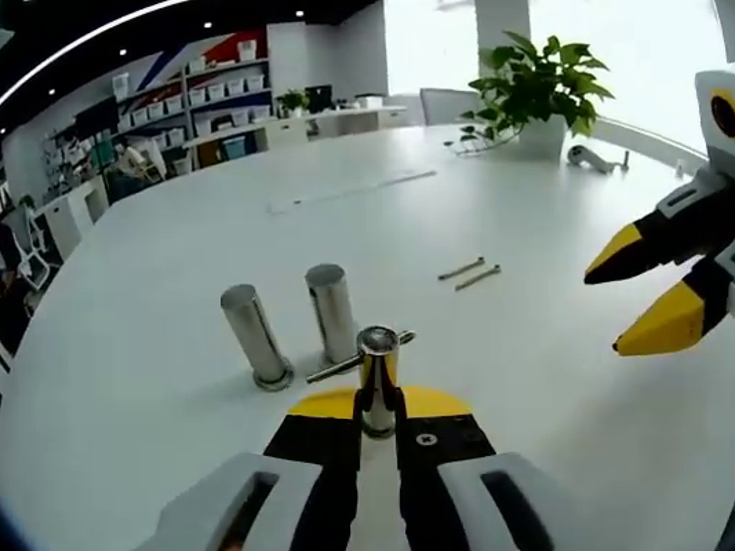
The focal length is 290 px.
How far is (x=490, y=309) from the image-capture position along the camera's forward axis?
20.2cm

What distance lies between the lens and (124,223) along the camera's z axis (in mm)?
451

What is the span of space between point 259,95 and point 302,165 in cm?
459.6

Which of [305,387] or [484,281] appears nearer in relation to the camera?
[305,387]

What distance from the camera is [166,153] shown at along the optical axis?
142.83 inches

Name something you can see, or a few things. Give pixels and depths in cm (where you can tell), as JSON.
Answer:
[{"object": "upright metal pin", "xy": [379, 361], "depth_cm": 9.2}, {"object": "thin cotter pin", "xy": [333, 367]}]

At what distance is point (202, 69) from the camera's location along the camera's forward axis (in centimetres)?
326.0

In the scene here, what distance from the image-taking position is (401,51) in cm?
313.9

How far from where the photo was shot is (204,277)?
0.26 meters

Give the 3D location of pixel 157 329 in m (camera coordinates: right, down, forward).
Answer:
(-0.179, 0.049, 0.200)

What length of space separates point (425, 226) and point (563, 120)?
57.2 cm

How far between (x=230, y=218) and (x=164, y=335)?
24.0 centimetres

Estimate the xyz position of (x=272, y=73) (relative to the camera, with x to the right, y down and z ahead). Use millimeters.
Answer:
(-1636, -3396, 3892)

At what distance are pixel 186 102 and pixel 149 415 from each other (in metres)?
5.11

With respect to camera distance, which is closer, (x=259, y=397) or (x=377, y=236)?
(x=259, y=397)

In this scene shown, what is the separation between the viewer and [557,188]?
43.2cm

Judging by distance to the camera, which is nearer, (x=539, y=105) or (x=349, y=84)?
(x=539, y=105)

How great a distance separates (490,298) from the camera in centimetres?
21.3
